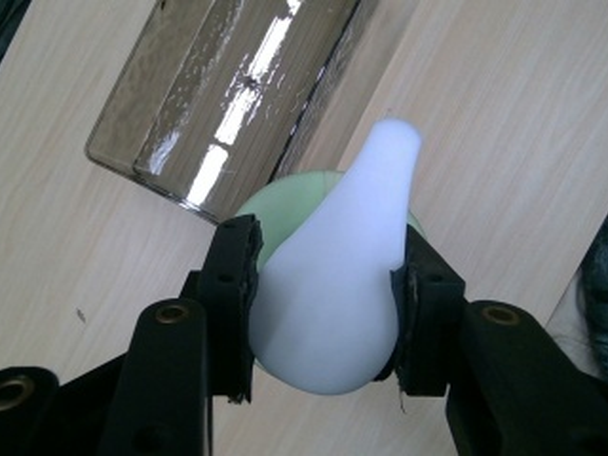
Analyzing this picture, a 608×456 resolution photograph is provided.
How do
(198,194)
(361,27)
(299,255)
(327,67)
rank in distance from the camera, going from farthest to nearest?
1. (198,194)
2. (361,27)
3. (327,67)
4. (299,255)

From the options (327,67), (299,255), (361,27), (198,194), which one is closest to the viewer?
(299,255)

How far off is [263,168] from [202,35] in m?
0.15

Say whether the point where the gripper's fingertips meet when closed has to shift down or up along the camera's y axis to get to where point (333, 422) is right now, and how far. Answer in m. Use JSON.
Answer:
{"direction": "down", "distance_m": 0.170}

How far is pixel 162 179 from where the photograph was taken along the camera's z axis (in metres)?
0.40

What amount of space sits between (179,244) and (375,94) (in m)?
0.23

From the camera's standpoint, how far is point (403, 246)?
0.10 metres

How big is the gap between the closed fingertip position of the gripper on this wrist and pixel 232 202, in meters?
0.29

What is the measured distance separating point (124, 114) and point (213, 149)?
86 mm

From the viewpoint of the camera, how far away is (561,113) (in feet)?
1.22

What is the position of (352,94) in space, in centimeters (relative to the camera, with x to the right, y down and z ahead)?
(4.5, -12.5, 38.8)

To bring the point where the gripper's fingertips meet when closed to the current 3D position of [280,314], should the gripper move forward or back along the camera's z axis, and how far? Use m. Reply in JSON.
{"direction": "back", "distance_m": 0.023}

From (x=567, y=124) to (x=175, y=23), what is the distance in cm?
35.5

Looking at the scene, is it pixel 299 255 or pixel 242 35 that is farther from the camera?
pixel 242 35

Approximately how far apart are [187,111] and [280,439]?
1.072ft

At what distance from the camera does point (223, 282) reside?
7.8 cm

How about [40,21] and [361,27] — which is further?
[40,21]

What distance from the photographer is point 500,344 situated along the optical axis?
0.07m

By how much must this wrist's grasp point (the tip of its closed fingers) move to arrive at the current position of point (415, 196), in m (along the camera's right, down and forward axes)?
(0.098, -0.036, 0.266)

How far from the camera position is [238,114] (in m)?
0.40

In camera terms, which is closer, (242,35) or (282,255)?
(282,255)

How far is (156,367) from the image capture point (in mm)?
58

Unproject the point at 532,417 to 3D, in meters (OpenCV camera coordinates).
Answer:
(0.028, 0.023, 0.051)

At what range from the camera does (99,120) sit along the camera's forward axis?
0.33 m

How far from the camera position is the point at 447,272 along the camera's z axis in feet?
0.28

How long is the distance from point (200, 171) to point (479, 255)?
0.881 ft

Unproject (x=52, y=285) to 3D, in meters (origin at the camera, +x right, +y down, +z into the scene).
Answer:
(-0.260, 0.060, 0.407)
